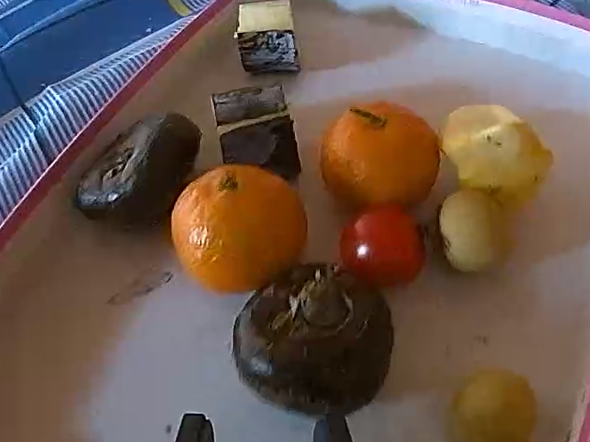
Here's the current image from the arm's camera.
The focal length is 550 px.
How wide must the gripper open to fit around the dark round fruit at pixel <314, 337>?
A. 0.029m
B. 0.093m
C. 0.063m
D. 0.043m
D
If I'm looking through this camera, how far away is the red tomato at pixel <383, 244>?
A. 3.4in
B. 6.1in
B
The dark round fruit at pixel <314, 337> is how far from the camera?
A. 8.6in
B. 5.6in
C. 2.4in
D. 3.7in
B
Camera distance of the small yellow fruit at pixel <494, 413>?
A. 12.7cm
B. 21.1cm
A
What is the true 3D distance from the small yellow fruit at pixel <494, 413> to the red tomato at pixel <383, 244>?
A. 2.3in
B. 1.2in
A
